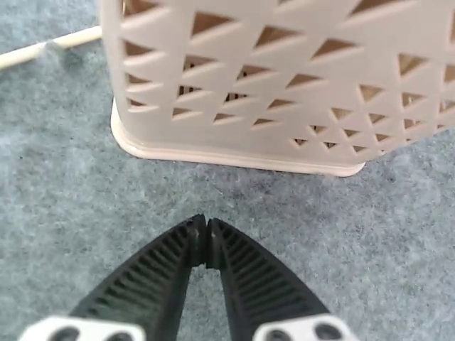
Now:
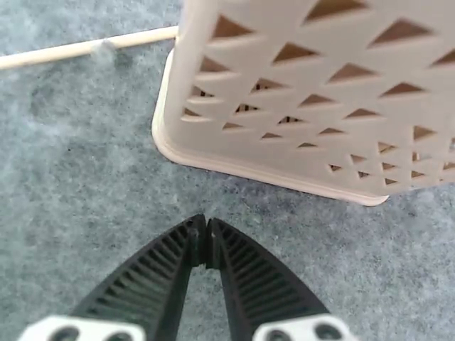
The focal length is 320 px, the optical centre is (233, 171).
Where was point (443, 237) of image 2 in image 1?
[425, 198]
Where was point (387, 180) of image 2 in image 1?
[355, 147]
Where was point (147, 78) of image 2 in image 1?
[101, 75]
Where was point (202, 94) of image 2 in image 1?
[138, 80]
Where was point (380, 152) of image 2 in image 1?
[338, 118]
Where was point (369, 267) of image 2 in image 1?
[352, 237]
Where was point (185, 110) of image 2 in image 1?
[130, 101]
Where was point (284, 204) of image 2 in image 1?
[258, 185]
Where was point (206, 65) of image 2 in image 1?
[129, 48]
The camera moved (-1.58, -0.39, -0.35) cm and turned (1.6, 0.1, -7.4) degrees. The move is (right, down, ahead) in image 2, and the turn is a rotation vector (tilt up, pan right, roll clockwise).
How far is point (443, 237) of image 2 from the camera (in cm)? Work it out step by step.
Match in image 1: (425, 198)
Lens distortion: small
Corrected for the turn = (425, 198) rotated by (-1.6, -0.1, 7.4) degrees = (419, 232)
Shift in x = 419 − 443 = -24 px
Pixels from centre = 419 − 233 = 186 px
Depth = (focal length × move right − pixels from centre × move ahead) / shift = (320 × (-1.58) − 186 × (-0.35)) / (-24) = (-505.6 − (-65.1)) / (-24) = -440.5 / (-24) = 18.4 cm
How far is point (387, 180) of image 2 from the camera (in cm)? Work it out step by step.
Match in image 1: (355, 147)
Lens distortion: small
Corrected for the turn = (355, 147) rotated by (-1.6, -0.1, 7.4) degrees = (356, 172)
Shift in x = 356 − 387 = -31 px
Pixels from centre = 356 − 233 = 123 px
Depth = (focal length × move right − pixels from centre × move ahead) / shift = (320 × (-1.58) − 123 × (-0.35)) / (-31) = (-505.6 − (-43.05)) / (-31) = -462.55 / (-31) = 14.9 cm
